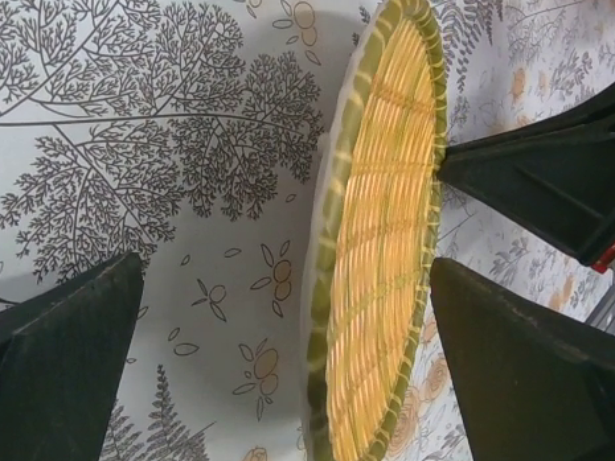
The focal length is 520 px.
how far apart point <143, 305> and point <292, 395>
Give it in mm. A rough figure will do. Tell me briefly. -> Estimated: 89mm.
What distance is point <476, 387> from the camera at (mm)? A rough figure will do. Tell me briefly. -> 117mm, roughly.
Kindly provide the distance between point <476, 387> and point <216, 161>. Give it in mm. A rough figure will do. Tell me briefly. -> The distance is about 102mm.
